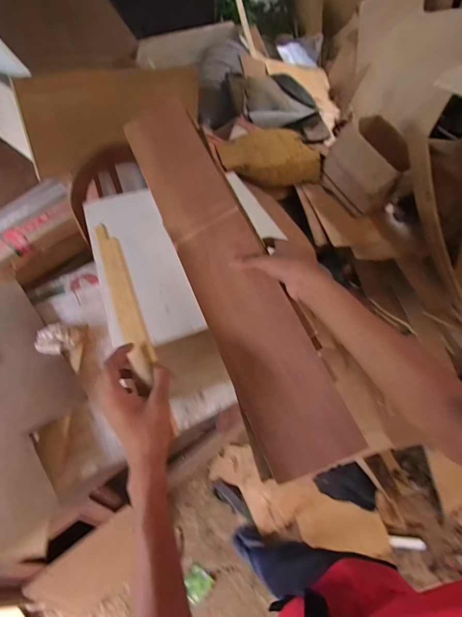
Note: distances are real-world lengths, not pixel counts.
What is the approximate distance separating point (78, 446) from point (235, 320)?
1.440 ft

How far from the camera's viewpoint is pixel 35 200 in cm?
160.1

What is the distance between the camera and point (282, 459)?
0.445 meters

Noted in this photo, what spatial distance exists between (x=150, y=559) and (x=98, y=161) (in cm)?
122.4

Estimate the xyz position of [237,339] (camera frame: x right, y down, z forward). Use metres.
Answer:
(0.009, 0.045, 0.502)

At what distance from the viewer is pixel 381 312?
140.8cm

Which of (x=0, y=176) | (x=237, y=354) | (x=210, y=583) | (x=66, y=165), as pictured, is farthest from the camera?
(x=0, y=176)

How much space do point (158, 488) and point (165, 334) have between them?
0.274m

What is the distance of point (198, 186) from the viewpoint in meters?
0.608

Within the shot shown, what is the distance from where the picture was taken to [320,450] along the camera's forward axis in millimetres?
433

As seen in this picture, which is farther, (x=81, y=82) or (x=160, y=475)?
(x=81, y=82)

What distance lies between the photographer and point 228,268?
0.534 m

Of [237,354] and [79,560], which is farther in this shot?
[79,560]

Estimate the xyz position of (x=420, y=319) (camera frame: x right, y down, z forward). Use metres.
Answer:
(0.703, 0.041, 1.294)

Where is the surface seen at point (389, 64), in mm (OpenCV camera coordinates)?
(710, -1089, 1562)

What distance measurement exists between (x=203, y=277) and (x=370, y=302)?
3.341ft

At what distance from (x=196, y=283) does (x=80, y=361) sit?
16.23 inches

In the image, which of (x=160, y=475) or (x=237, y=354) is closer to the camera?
(x=160, y=475)

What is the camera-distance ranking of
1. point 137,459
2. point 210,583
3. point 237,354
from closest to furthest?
point 137,459, point 237,354, point 210,583

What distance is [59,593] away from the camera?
42.89 inches

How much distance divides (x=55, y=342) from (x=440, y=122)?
4.676 feet

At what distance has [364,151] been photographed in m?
1.117

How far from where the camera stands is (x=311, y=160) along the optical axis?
4.146 ft
